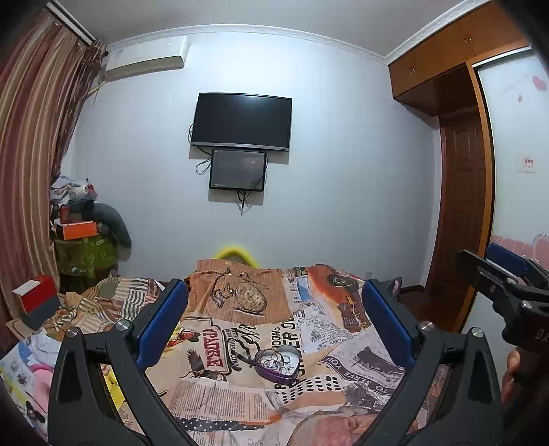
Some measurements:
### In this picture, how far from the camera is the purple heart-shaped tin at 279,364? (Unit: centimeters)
I'd say 37.7 cm.

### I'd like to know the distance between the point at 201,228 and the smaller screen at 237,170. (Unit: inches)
Somewhere around 20.6 in.

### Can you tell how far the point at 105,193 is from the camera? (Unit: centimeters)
Maybe 136.3 cm.

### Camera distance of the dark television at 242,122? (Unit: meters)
Estimated at 1.421 m.

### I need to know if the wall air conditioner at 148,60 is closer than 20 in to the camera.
No.

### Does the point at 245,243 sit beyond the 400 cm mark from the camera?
No.

